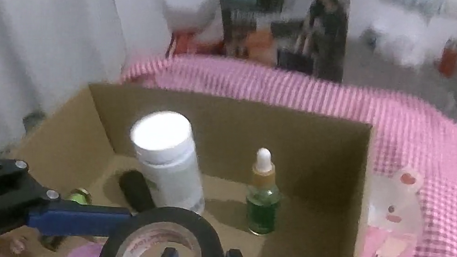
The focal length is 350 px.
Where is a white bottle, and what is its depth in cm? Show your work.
Location: (165, 160)
Edges: (141, 171), (197, 159)
Apparent span = √((197 − 141)² + (171 − 159)²) = 57 px
Real span ≈ 5.1 cm
Distance from the camera = focal length × real span ÷ apparent span = 350 × 5.1 ÷ 57 = 31.3 cm
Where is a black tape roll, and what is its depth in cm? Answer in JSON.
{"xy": [158, 219], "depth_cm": 16.9}
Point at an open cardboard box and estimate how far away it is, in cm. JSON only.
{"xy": [319, 155], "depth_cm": 30.4}
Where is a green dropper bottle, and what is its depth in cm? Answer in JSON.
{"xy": [264, 201], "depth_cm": 30.5}
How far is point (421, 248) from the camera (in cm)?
29.2
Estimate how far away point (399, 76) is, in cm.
125.2
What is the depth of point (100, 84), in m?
0.362
